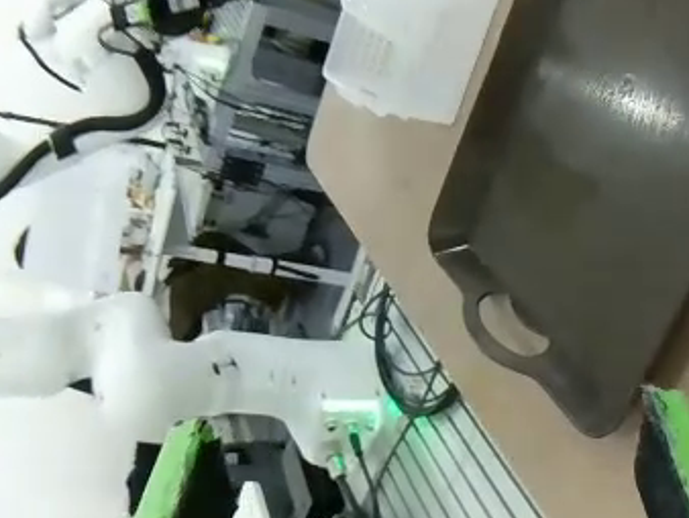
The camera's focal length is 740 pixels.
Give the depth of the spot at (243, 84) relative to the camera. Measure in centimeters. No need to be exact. It's about 247 centimetres away.
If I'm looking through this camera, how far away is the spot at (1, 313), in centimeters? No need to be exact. It's roughly 89 centimetres from the lens.
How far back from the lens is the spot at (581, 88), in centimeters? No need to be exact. Estimated at 50 centimetres.
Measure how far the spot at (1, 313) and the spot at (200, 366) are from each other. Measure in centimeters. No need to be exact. Approximately 27 centimetres.
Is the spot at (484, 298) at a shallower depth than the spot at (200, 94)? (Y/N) Y
